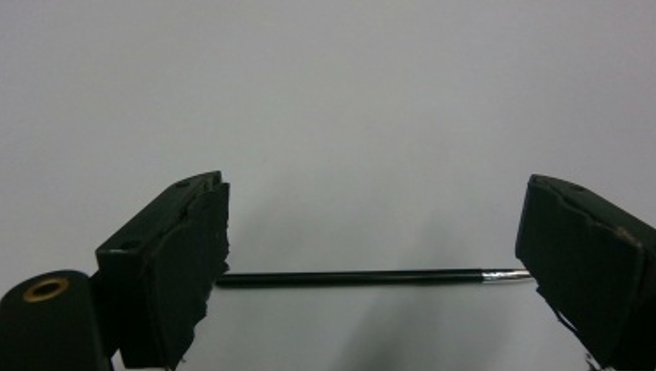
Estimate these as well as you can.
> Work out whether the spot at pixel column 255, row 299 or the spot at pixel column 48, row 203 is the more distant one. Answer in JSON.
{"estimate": "spot at pixel column 48, row 203"}
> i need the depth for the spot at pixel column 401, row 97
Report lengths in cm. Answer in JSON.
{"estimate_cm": 22.1}
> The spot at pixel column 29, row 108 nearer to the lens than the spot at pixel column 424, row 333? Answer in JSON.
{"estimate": false}
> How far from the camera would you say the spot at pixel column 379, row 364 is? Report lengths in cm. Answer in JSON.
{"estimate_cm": 14.7}
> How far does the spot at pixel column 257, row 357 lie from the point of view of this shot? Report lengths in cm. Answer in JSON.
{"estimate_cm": 15.2}
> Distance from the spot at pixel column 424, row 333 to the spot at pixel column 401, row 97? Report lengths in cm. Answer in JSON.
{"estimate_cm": 13.0}
